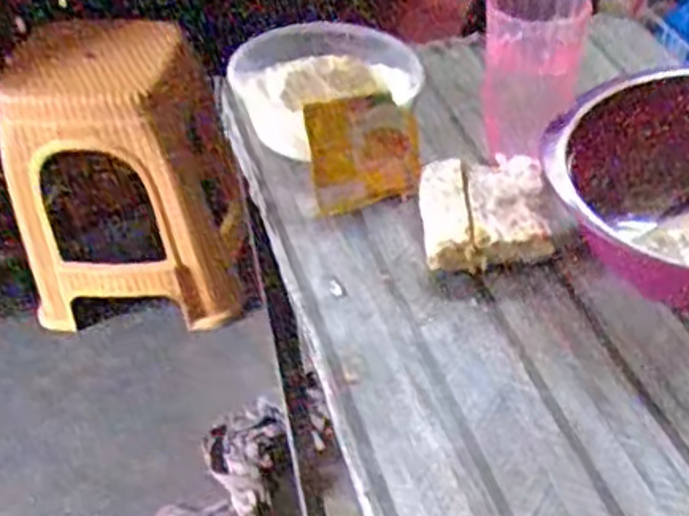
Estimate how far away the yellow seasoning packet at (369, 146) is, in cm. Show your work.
Edges: (354, 96), (370, 205)
True size ≈ 7.9 cm
Size in pixels = √((370 − 354)² + (205 − 96)²) = 110 px
Focal length ≈ 890 px
Distance from the camera = focal length × true size ÷ size in pixels = 890 × 7.9 ÷ 110 = 63.9 cm
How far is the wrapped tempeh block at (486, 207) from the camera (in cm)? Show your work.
Edges: (420, 216), (552, 216)
True size ≈ 9.3 cm
Size in pixels = 552 − 420 = 132 px
Distance from the camera = focal length × true size ÷ size in pixels = 890 × 9.3 ÷ 132 = 62.7 cm
